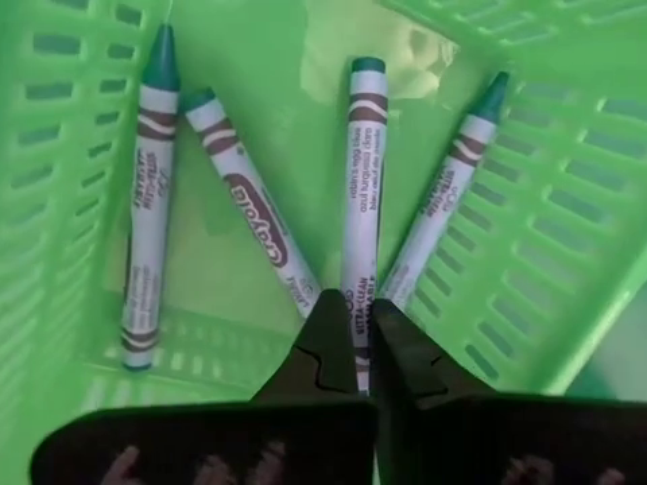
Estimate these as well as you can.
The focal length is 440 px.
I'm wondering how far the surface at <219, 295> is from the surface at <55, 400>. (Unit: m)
0.053 meters.
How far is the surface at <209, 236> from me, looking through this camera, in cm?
12.1 centimeters.
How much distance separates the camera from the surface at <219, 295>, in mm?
128 millimeters.
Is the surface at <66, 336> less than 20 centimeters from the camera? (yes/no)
Yes.
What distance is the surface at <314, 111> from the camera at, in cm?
11.2 centimeters.
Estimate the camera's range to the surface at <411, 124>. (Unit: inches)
4.7 inches.
